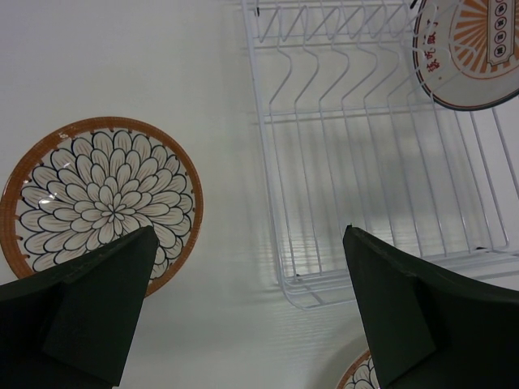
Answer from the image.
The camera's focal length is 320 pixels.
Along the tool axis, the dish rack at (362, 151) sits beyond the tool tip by 22.0cm.
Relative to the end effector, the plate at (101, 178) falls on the left.
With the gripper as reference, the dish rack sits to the right.
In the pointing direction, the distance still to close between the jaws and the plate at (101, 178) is 16.5cm.
